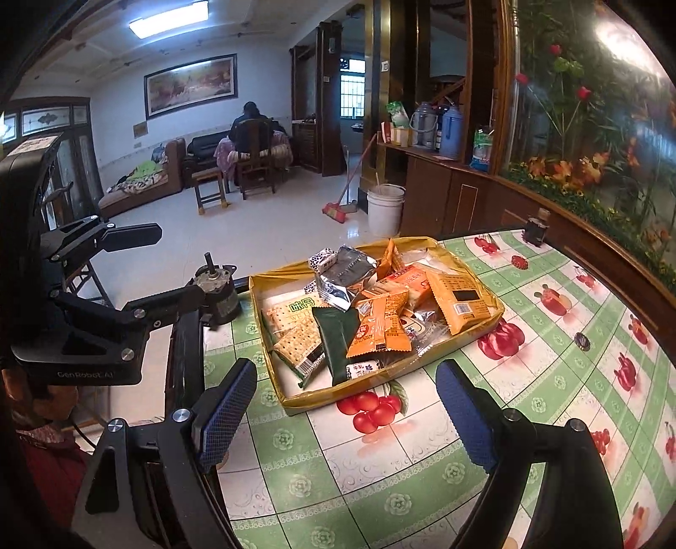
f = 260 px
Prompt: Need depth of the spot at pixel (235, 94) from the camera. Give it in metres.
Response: It's 3.49 meters away.

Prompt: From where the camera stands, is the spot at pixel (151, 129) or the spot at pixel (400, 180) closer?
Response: The spot at pixel (400, 180) is closest.

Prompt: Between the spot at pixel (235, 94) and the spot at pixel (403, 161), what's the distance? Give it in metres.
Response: About 3.91 meters apart.

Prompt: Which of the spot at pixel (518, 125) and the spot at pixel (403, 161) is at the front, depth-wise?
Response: The spot at pixel (518, 125) is closest.

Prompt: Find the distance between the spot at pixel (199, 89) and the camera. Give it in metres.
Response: Roughly 3.15 meters from the viewpoint.

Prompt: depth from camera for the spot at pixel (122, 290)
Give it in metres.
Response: 1.53 meters from the camera.

